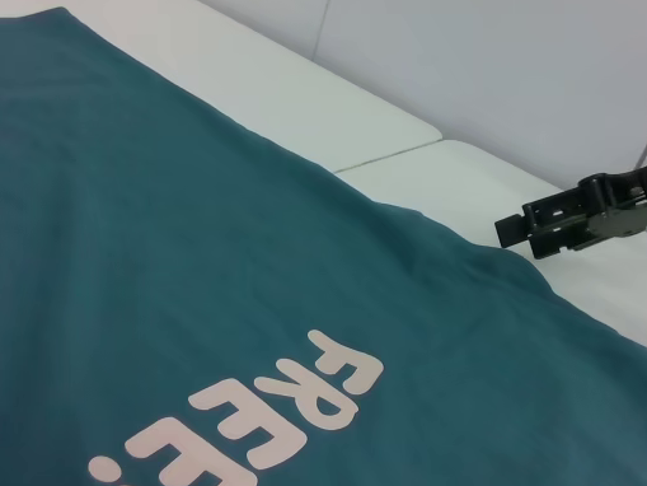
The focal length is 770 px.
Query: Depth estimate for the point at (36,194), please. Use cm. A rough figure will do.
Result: Somewhere near 47 cm.
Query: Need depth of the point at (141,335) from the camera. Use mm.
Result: It's about 386 mm away.
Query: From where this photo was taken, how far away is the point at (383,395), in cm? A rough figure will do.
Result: Roughly 40 cm from the viewpoint.
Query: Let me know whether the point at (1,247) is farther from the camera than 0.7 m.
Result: nope
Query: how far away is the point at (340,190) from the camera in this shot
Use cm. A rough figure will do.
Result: 60 cm.
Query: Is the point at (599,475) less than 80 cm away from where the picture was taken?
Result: yep
